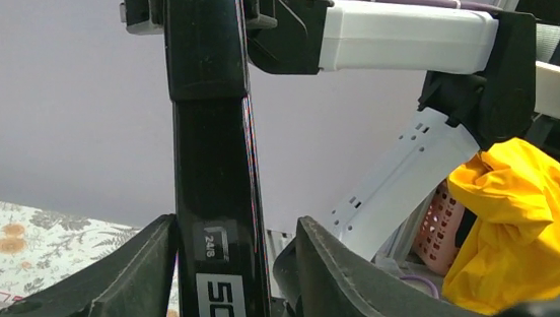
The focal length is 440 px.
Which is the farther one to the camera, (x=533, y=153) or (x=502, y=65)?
(x=533, y=153)

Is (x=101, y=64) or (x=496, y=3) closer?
(x=101, y=64)

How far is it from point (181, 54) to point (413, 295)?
0.101 m

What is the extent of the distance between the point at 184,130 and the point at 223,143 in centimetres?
1.3

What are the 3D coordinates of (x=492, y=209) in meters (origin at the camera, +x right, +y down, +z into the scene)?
(0.322, 0.079, 0.691)

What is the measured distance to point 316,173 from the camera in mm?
809

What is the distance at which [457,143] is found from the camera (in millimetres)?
442

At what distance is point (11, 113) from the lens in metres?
0.685

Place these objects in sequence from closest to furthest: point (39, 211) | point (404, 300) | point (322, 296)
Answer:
point (404, 300) → point (322, 296) → point (39, 211)

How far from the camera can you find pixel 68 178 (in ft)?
2.415

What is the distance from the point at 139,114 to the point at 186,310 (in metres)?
0.644

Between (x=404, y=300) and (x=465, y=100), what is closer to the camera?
(x=404, y=300)

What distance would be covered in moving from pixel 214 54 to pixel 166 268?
0.069 metres

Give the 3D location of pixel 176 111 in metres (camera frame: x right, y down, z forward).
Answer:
(-0.034, -0.015, 0.138)

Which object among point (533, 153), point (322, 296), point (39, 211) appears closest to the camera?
point (322, 296)

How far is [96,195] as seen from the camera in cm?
75.4

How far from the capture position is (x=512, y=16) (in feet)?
1.325

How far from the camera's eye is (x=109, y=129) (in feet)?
2.360

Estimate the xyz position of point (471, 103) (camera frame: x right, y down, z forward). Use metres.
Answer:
(0.181, -0.052, 0.432)

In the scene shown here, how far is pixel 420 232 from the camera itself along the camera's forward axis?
0.882 m

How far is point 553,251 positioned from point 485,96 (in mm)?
379

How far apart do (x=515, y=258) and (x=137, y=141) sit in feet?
2.073

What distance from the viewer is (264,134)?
30.28 inches
